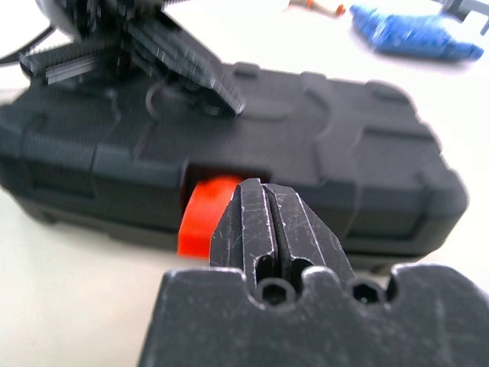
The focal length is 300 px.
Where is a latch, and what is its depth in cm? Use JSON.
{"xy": [202, 217], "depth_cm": 11.3}
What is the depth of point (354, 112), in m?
0.175
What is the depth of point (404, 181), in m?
0.135
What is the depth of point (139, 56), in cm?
16.1
